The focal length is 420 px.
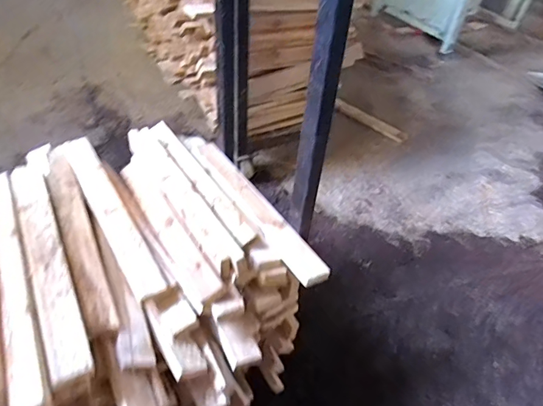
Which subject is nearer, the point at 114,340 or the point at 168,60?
the point at 114,340

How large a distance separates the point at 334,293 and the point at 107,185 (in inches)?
29.74

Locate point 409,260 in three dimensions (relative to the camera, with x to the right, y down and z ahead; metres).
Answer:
(0.490, 0.204, 1.508)

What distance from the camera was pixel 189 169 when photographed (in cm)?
94.4

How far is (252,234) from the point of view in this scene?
0.820 metres

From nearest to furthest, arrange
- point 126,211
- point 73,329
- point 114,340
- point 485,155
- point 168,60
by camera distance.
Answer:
point 73,329 < point 114,340 < point 126,211 < point 168,60 < point 485,155

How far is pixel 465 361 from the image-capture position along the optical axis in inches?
48.64

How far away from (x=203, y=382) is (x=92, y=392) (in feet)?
0.604

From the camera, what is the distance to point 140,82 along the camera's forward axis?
6.951 ft

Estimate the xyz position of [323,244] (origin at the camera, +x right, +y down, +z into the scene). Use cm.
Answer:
(18.3, 14.7, 149.6)

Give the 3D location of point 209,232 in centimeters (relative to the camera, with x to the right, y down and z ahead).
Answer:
(-11.3, 5.4, 77.7)

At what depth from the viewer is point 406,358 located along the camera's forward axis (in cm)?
122.9

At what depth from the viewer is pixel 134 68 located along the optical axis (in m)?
2.236

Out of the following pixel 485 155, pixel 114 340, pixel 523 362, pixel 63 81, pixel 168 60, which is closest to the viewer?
pixel 114 340

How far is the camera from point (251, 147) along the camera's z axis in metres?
1.635

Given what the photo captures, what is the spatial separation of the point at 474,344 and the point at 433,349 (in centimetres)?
13.4

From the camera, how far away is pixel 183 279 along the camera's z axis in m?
0.778

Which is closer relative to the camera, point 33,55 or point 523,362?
point 523,362

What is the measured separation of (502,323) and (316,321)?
0.591 m

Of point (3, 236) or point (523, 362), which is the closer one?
point (3, 236)

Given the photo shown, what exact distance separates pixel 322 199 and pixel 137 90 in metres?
1.093

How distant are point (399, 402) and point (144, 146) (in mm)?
943

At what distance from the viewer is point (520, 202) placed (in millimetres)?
1778
